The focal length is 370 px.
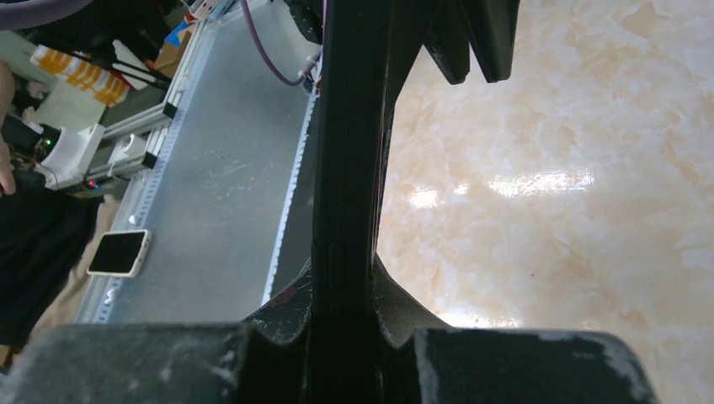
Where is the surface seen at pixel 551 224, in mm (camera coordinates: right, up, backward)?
(158, -16, -294)

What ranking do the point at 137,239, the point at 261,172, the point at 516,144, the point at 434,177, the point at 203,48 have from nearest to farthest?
1. the point at 516,144
2. the point at 434,177
3. the point at 261,172
4. the point at 137,239
5. the point at 203,48

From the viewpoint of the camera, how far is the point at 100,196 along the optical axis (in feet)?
3.084

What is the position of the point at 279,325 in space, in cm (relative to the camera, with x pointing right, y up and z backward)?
(-1.6, -2.4, -7.2)

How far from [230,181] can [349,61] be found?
0.522m

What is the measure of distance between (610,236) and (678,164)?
0.070 m

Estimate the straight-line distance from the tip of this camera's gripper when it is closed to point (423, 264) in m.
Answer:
0.206

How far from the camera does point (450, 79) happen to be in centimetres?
16.1

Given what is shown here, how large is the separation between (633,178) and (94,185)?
100.0 cm

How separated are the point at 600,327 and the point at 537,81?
23.0 centimetres

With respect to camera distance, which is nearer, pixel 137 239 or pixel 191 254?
pixel 191 254

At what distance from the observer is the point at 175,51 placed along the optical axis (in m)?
1.910

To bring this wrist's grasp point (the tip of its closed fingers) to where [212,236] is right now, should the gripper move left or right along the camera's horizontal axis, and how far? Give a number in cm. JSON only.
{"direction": "left", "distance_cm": 20.4}

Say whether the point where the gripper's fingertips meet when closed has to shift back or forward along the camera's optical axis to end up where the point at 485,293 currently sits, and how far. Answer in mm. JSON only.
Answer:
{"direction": "forward", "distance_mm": 151}

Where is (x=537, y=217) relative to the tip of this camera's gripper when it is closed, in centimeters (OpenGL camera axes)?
(15.4, 1.0, -15.3)

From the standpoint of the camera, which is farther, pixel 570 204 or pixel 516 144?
pixel 516 144

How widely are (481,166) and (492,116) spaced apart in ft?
0.185

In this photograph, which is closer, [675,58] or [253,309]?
[675,58]

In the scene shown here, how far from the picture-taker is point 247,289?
442mm

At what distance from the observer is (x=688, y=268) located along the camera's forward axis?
23.8 centimetres

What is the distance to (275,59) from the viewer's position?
0.632 metres

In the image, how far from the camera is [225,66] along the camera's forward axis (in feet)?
2.379

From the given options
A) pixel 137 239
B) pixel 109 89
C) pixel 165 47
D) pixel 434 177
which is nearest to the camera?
pixel 434 177

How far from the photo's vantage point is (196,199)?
0.583 metres

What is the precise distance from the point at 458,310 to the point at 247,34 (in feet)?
2.235

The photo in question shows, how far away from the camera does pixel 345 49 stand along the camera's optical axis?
0.223 ft

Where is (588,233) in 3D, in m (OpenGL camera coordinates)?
(0.177, -0.022, -0.277)
